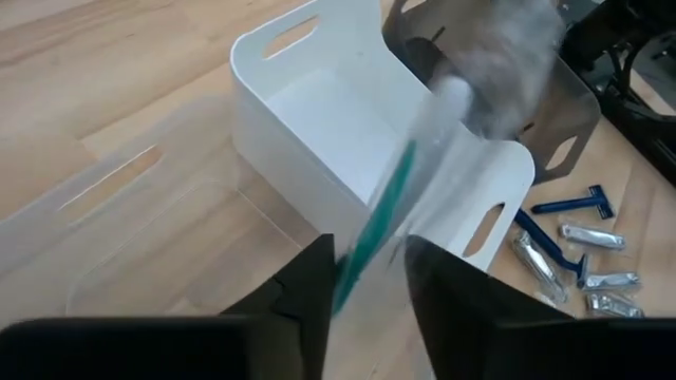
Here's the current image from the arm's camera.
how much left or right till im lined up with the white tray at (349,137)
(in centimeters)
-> Left 0.4 cm
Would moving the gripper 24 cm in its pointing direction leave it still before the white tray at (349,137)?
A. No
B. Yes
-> A.
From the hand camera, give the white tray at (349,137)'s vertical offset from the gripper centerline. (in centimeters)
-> Up 0.2 cm
